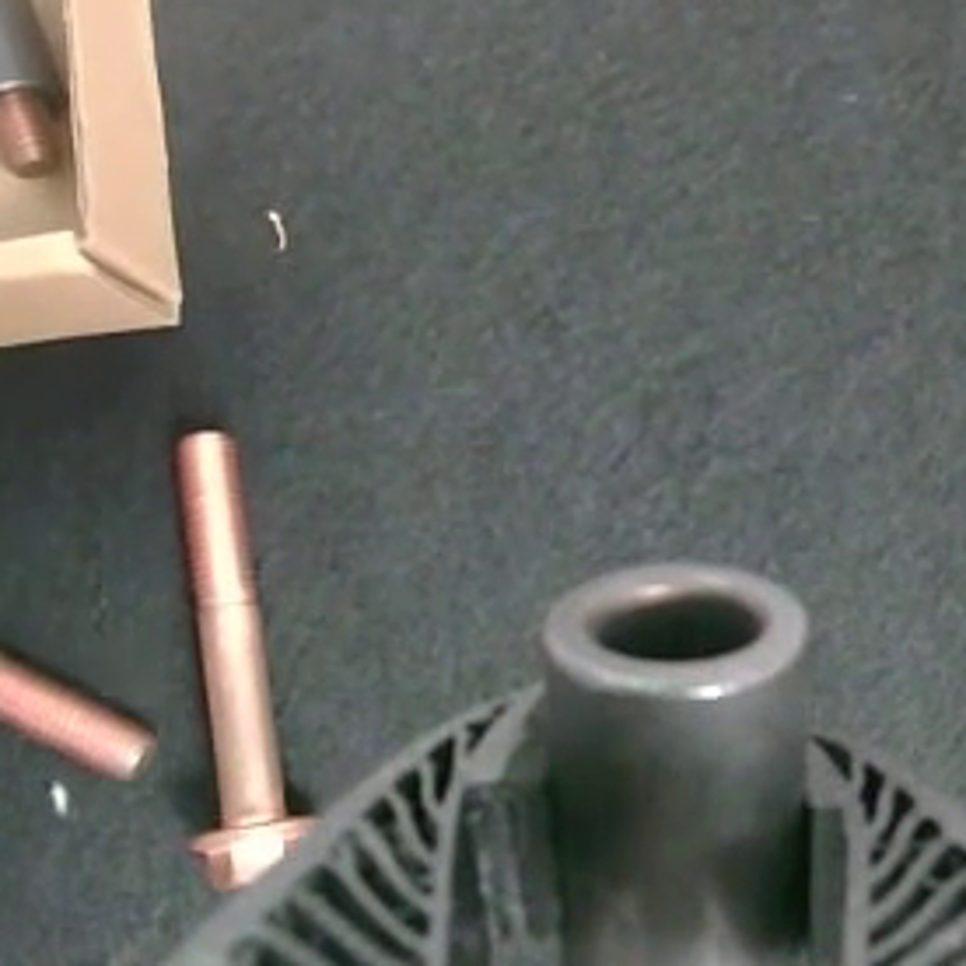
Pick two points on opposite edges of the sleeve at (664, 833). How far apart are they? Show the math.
True span ≈ 2.1 cm
Opposite edges: (537, 833), (810, 833)
Span in pixels = 810 - 537 = 273 px
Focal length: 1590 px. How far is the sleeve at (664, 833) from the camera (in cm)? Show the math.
Distance = focal length * true span / span in pixels = 1590 * 2.1 / 273 = 12.2 cm
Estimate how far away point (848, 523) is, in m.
0.26
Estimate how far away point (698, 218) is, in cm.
26.4
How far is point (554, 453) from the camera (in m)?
0.26
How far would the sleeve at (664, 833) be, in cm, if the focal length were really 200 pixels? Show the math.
Distance = focal length * true span / span in pixels = 200 * 2.1 / 273 = 1.5 cm
